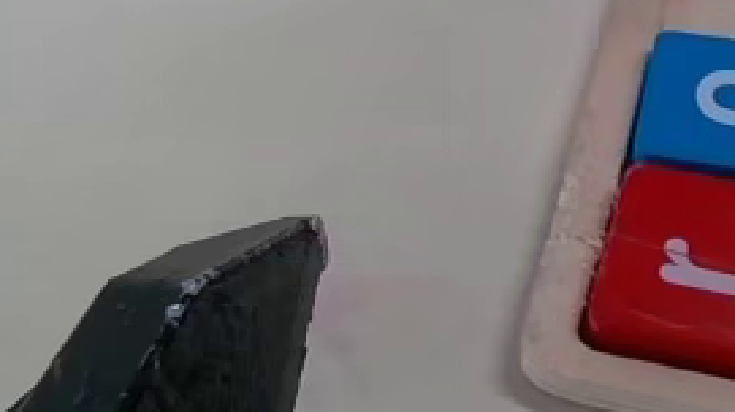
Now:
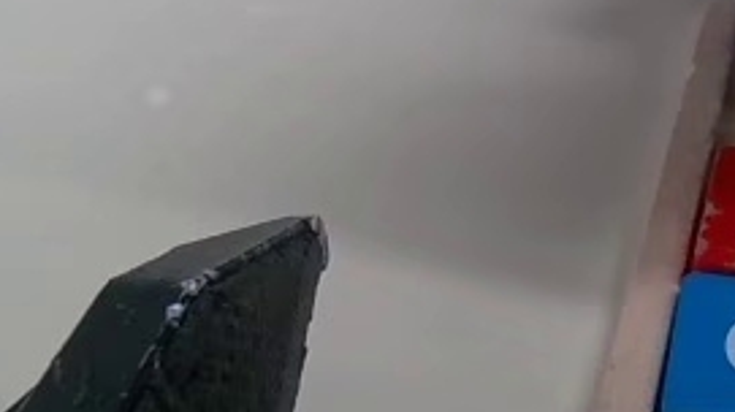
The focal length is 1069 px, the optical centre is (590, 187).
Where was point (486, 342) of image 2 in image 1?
[463, 94]
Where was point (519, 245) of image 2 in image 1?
[495, 8]
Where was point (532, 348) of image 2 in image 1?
[508, 99]
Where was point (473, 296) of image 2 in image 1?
[450, 53]
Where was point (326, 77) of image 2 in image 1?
out of view
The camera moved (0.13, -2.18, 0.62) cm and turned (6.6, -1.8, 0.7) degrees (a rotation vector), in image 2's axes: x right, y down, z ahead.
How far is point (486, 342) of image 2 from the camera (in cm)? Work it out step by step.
Match in image 1: (463, 94)
Lens distortion: small
Corrected for the turn = (463, 94) rotated by (-6.6, 1.8, -0.7) degrees = (497, 219)
Disparity in y = 219 - 342 = -123 px
Pixels from centre = 219 - 187 = 32 px
Depth = (focal length × move down - pixels from centre × move ahead) / disparity = (1069 × (-2.18) - 32 × 0.62) / (-123) = (-2330.42 - 19.84) / (-123) = -2350.26 / (-123) = 19.1 cm
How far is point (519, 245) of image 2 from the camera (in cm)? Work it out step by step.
Match in image 1: (495, 8)
Lens distortion: small
Corrected for the turn = (495, 8) rotated by (-6.6, 1.8, -0.7) degrees = (528, 134)
Disparity in y = 134 - 245 = -111 px
Pixels from centre = 134 - 187 = -53 px
Depth = (focal length × move down - pixels from centre × move ahead) / disparity = (1069 × (-2.18) - (-53) × 0.62) / (-111) = (-2330.42 - (-32.86)) / (-111) = -2297.56 / (-111) = 20.7 cm
